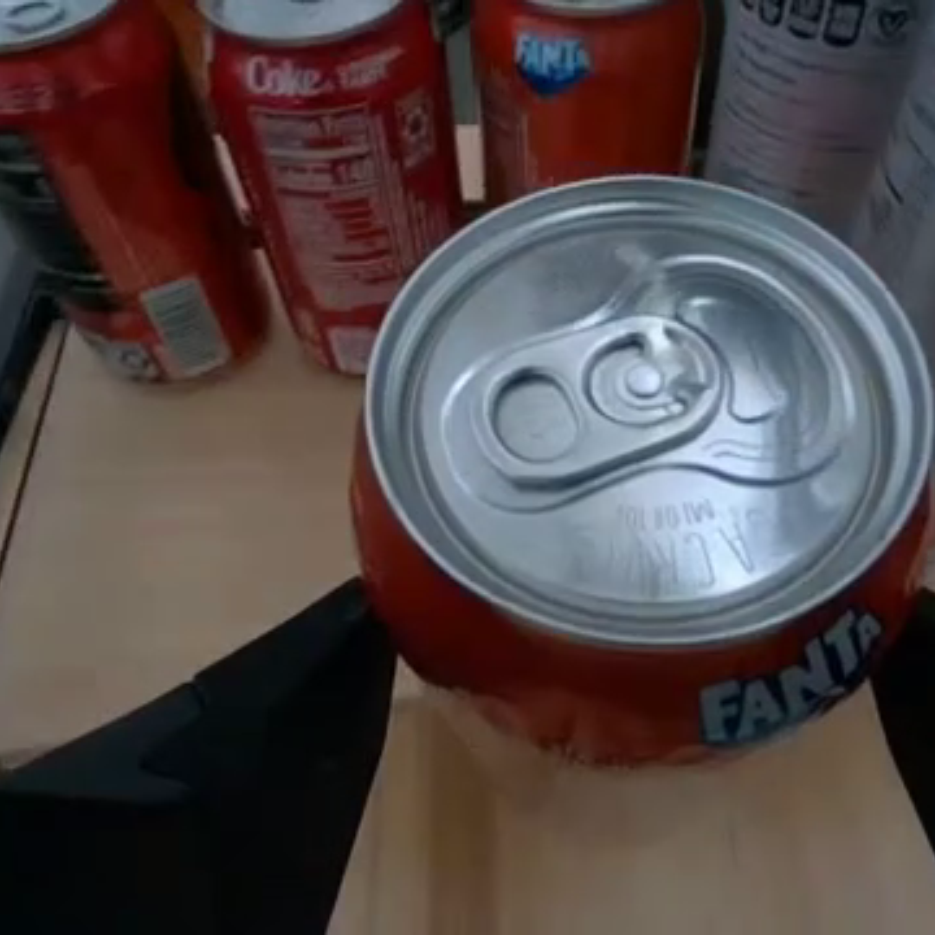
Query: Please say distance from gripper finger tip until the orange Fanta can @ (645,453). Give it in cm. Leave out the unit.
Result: 4
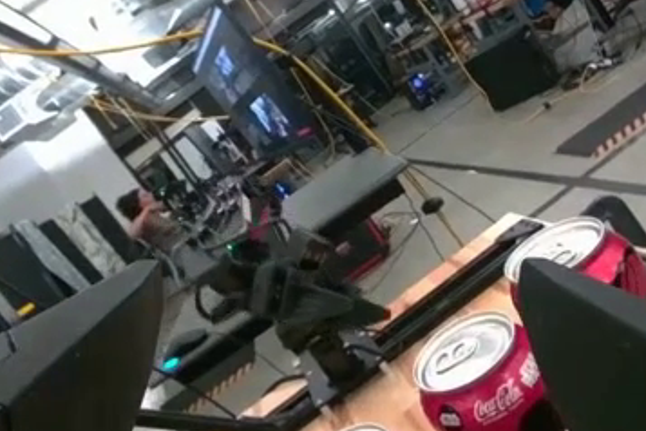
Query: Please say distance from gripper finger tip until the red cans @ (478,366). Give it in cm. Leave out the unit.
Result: 18
